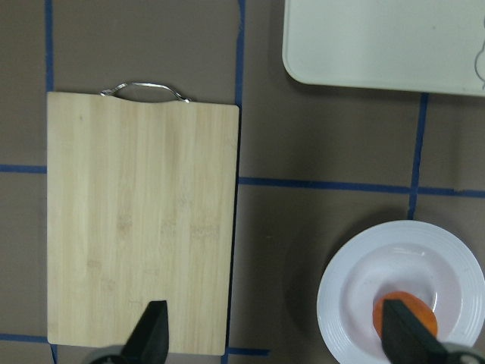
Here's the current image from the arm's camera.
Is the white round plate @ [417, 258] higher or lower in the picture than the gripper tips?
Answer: higher
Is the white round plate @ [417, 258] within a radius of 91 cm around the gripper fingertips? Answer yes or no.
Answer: yes
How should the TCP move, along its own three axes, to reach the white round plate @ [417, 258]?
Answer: 21.5 cm right, 7.6 cm down, 30.2 cm forward
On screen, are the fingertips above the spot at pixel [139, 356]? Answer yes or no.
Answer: yes
